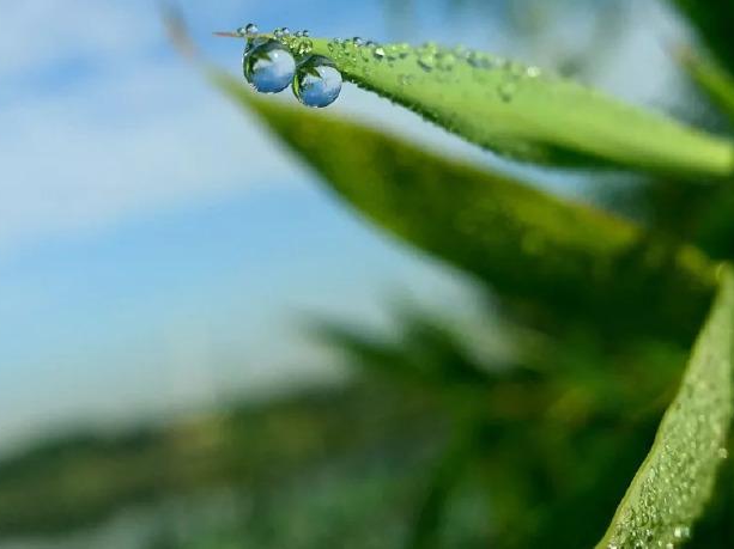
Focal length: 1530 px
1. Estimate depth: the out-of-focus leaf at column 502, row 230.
About 14.3cm from the camera.
